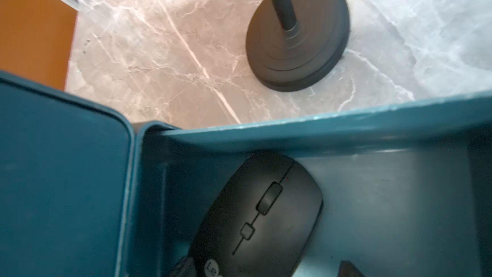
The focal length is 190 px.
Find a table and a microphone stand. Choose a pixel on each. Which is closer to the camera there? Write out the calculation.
Table: pixel (148, 55), depth ≈ 31.5 cm
Microphone stand: pixel (295, 46), depth ≈ 19.7 cm
Depths: 19.7 < 31.5
Closer: microphone stand
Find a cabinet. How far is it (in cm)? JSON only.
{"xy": [59, 173], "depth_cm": 5.5}
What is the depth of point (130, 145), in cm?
7.1
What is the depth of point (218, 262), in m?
0.104
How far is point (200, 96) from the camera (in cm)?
26.3
